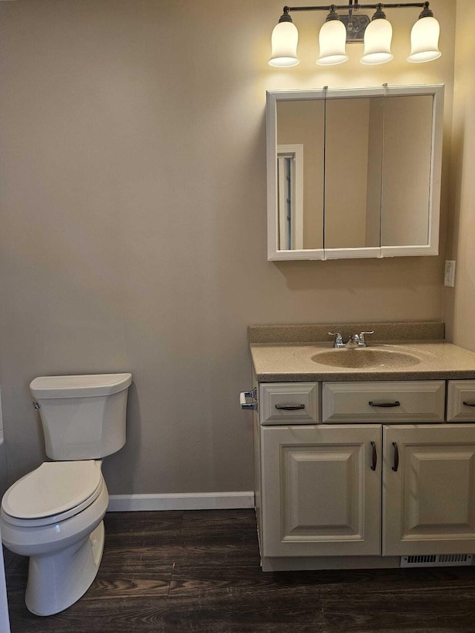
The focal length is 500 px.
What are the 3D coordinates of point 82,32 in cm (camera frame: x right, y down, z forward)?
(-70, -128, 223)

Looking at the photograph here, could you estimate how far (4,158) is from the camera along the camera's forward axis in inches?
90.6

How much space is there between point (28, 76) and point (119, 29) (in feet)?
1.53

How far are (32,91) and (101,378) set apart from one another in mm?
1362

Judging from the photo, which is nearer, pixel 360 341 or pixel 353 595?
pixel 353 595

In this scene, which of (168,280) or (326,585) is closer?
(326,585)

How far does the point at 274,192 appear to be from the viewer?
7.43ft

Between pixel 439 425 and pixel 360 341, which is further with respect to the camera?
pixel 360 341

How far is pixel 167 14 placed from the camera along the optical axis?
87.6 inches

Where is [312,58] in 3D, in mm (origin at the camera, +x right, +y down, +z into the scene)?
(341, -1167, 2246)

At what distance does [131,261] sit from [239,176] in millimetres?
653

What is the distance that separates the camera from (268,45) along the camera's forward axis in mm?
2246

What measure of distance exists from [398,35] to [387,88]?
269 millimetres

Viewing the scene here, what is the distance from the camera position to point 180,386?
97.8 inches

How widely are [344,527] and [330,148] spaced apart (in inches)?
63.6

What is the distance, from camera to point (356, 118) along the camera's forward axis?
2223 millimetres

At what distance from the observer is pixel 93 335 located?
2.44 metres

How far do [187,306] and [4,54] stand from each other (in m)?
1.41

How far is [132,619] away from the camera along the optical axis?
1826 millimetres

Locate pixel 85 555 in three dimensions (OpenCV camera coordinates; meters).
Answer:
(-0.62, 0.97, 2.02)

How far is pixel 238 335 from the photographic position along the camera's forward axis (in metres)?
2.45
